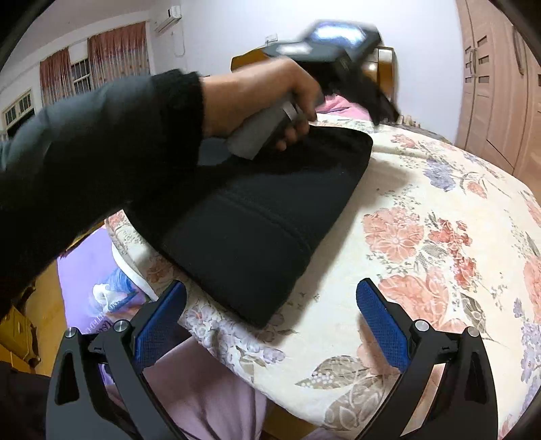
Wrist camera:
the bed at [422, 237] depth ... 16.6 cm
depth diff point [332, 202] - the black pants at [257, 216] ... 2.9 cm
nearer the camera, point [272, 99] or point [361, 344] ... point [361, 344]
